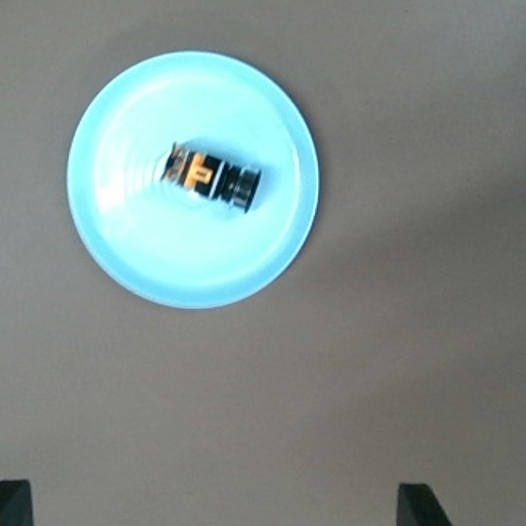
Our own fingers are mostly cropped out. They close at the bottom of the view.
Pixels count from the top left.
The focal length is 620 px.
[request] Left or right of the gripper: the switch near (211, 179)?
[reply] left
[request] Determine if the end effector, advanced 700 millimeters along its pointing direction, would still be short of the switch near (211, 179). Yes or no?
[reply] no
[request] gripper cam: up or down to line up with the switch near (211, 179)?
[reply] up
